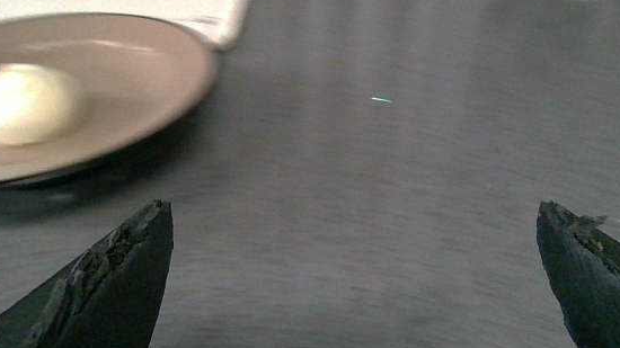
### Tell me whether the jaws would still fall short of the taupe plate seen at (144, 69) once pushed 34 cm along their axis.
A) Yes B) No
B

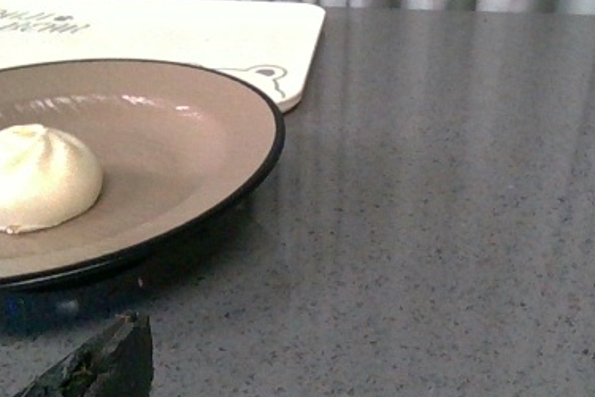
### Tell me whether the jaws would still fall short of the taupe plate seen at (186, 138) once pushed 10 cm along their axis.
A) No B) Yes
B

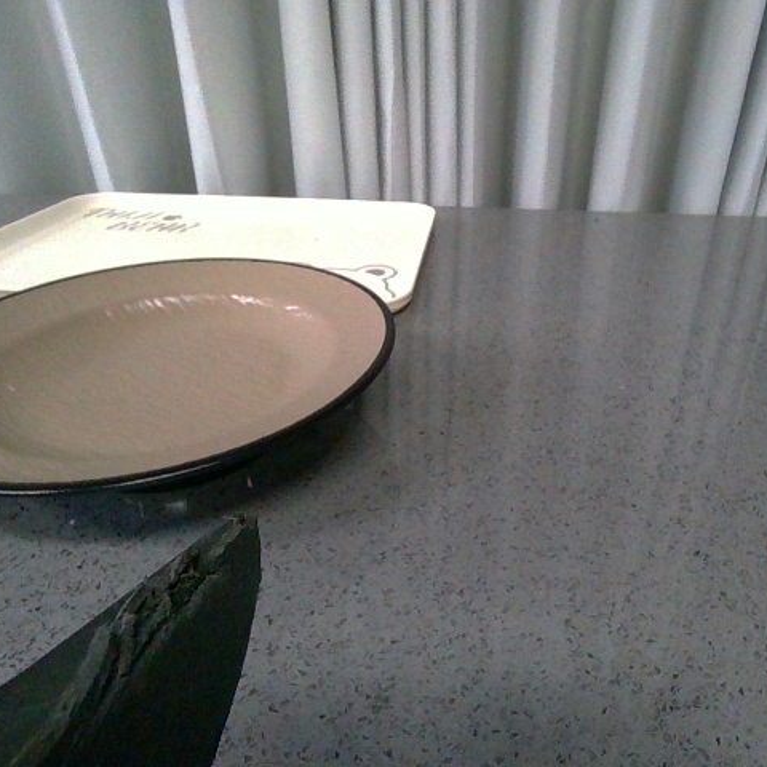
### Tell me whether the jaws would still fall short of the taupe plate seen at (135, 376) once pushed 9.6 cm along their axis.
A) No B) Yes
B

